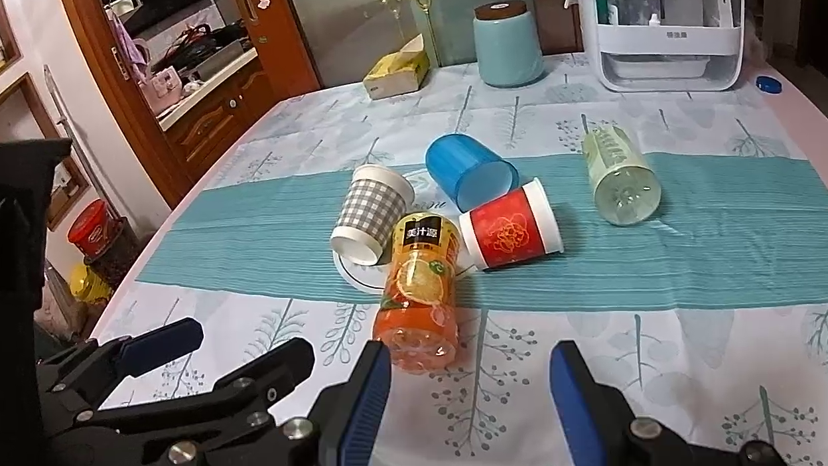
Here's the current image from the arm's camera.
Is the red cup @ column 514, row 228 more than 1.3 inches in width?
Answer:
Yes
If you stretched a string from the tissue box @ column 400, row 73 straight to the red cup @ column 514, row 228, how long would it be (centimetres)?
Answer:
That's roughly 49.2 centimetres.
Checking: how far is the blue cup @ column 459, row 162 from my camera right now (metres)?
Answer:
Looks like 0.407 metres.
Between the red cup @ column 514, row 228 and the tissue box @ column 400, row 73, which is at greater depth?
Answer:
Probably the tissue box.
